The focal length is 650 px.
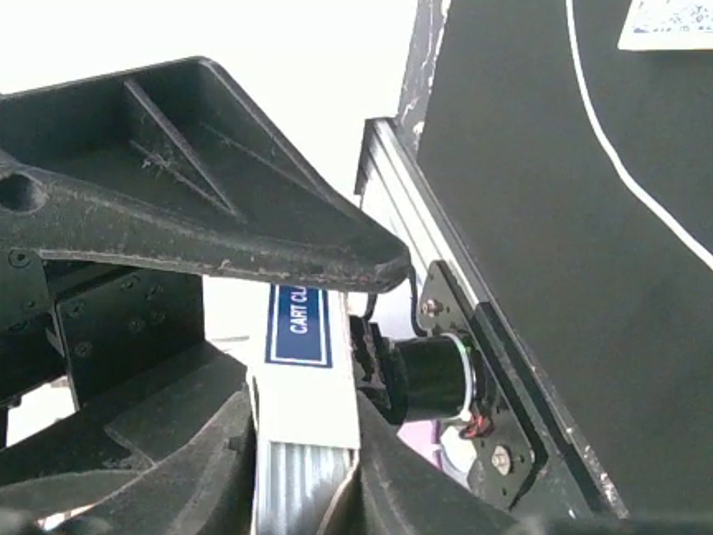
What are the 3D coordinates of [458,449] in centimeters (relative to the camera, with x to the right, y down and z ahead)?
(8.3, 15.0, 52.8)

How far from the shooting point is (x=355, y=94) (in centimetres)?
67.0

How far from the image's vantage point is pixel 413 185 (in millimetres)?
601

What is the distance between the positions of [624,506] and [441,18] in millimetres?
368

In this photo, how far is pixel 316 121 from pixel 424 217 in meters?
0.181

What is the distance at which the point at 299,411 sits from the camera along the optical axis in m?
0.110

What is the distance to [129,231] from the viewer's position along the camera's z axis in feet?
0.395

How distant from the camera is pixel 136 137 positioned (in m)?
0.148

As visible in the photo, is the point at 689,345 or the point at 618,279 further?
the point at 618,279

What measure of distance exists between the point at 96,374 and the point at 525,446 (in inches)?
12.55

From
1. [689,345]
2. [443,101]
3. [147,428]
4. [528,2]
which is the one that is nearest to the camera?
[147,428]

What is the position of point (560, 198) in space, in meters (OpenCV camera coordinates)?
(0.113, -0.038, 0.376)

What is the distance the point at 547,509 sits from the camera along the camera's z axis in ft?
1.341

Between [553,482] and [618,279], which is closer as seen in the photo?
[618,279]

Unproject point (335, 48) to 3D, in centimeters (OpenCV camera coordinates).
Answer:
(-2.1, -20.6, 63.1)

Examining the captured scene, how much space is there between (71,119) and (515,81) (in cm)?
33.0

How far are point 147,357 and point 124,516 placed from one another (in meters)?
0.106

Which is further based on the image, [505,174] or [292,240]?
[505,174]

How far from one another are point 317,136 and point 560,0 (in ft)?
1.168

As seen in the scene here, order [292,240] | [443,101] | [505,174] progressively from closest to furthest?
[292,240]
[505,174]
[443,101]

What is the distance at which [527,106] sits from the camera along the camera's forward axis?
0.405m

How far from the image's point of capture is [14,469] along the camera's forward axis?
0.154 m

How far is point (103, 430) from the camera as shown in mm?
161
